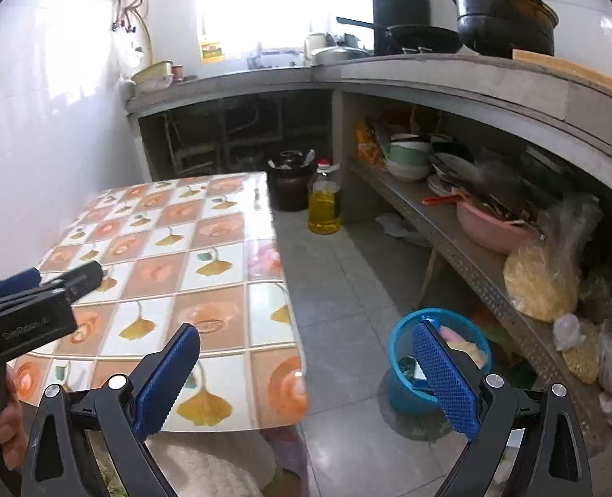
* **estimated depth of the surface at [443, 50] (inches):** 23.8
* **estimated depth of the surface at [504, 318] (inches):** 15.9
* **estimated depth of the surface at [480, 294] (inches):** 18.6
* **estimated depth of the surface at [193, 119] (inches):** 55.2
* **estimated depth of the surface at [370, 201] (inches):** 48.9
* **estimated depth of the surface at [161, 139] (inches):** 51.8
